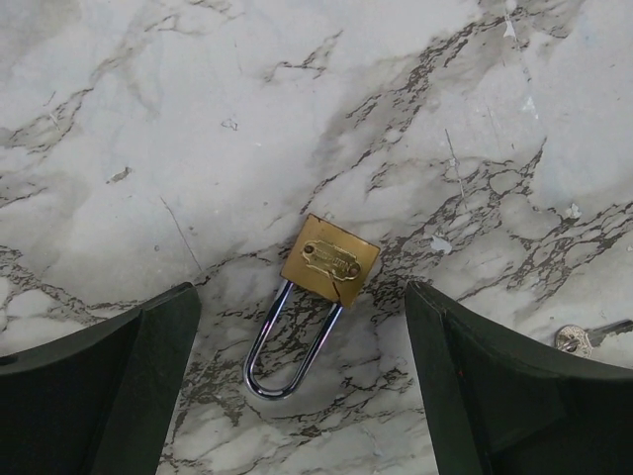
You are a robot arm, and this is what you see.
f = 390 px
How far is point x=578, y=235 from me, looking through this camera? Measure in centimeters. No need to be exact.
16 centimeters
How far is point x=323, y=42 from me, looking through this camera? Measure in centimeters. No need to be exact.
14 centimeters
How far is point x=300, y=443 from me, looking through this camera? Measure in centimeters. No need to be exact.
16 centimeters
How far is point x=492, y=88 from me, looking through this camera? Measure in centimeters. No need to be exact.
15 centimeters
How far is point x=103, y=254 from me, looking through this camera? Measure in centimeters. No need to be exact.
15 centimeters
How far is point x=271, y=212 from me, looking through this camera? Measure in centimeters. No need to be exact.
15 centimeters
